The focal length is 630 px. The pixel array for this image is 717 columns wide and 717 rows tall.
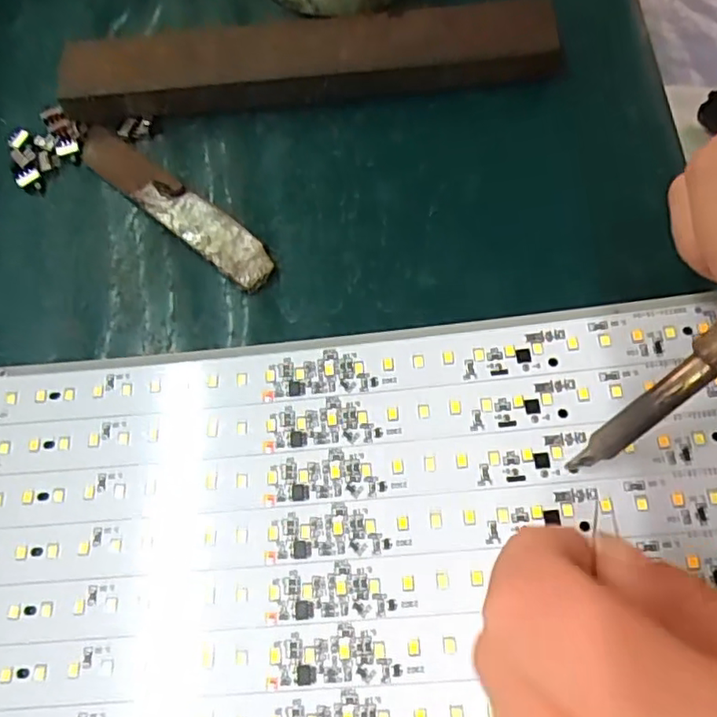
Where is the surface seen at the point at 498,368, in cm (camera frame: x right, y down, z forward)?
(4.5, 0.3, 20.3)

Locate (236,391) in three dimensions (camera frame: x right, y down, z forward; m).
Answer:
(-0.041, 0.011, 0.211)

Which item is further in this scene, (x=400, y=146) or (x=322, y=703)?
(x=400, y=146)

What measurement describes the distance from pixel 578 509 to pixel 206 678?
119 millimetres

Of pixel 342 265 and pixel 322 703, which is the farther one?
pixel 342 265

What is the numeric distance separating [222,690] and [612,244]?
19.7cm

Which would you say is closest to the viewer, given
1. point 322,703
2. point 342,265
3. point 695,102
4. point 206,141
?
point 322,703

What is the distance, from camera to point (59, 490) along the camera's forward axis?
0.204 meters

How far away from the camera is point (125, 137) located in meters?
0.257

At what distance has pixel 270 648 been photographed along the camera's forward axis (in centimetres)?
18.2

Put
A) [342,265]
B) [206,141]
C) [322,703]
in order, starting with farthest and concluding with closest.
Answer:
[206,141]
[342,265]
[322,703]

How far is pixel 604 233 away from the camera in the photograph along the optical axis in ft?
0.758

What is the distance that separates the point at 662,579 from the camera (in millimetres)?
135

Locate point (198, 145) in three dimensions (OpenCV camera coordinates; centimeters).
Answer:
(-6.5, -8.6, 25.4)

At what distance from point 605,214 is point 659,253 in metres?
0.024

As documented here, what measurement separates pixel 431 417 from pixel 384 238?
0.238ft

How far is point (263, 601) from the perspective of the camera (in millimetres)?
186

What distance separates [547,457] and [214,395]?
0.359ft

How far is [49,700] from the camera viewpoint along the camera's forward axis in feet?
0.594

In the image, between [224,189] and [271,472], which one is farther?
[224,189]

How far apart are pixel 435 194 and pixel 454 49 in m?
0.056

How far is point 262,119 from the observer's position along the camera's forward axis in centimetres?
25.6

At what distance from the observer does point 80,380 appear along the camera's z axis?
0.712 feet
